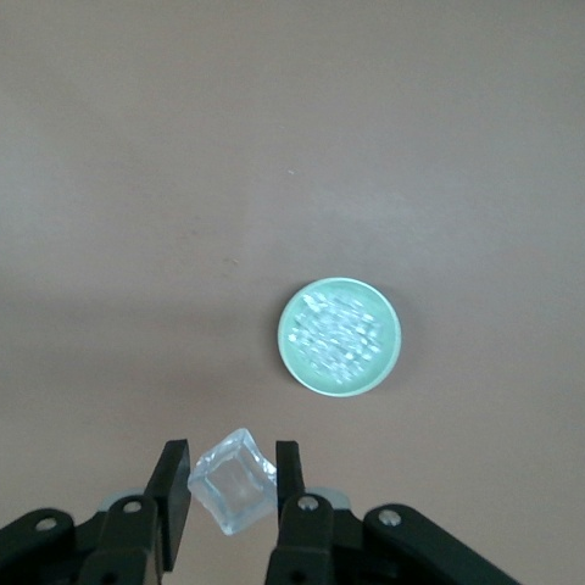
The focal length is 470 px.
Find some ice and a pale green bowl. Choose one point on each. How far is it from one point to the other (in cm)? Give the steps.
Ice: at (230, 480), depth ~ 16.1 cm
Pale green bowl: at (377, 305), depth ~ 54.9 cm
Gap in the image plane ~ 15.3 cm
Depth gap = 54.9 - 16.1 = 38.8 cm
Distance = sqrt(gap in the image plane**2 + depth gap**2) = sqrt(15.3**2 + 38.8**2) = 41.7 cm
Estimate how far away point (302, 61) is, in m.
0.566
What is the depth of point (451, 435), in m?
0.581
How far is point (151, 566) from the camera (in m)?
0.094
